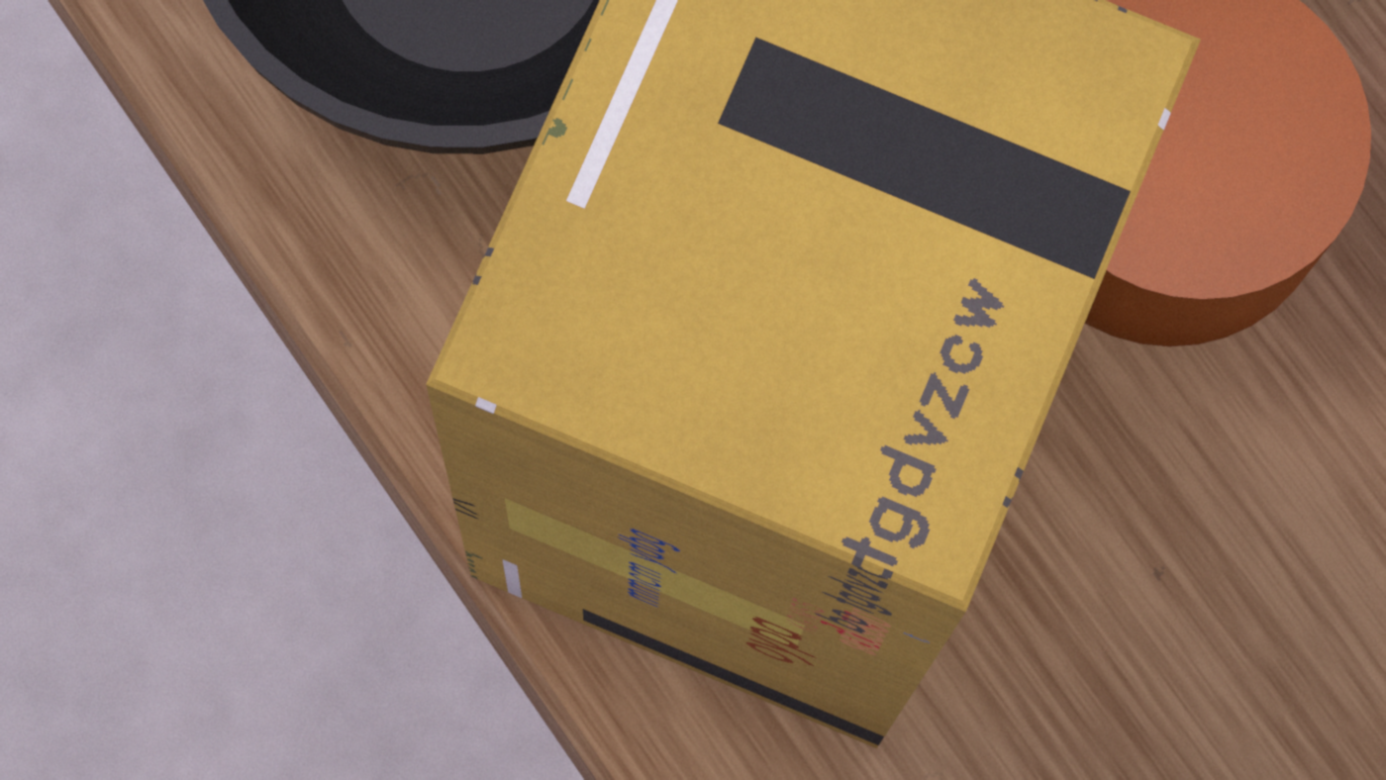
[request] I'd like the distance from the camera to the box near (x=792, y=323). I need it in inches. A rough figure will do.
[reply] 15
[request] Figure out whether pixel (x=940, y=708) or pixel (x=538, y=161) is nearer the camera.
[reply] pixel (x=538, y=161)
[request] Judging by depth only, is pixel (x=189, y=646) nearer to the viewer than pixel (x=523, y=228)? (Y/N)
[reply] N
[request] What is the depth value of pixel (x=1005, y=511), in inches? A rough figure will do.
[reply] 14
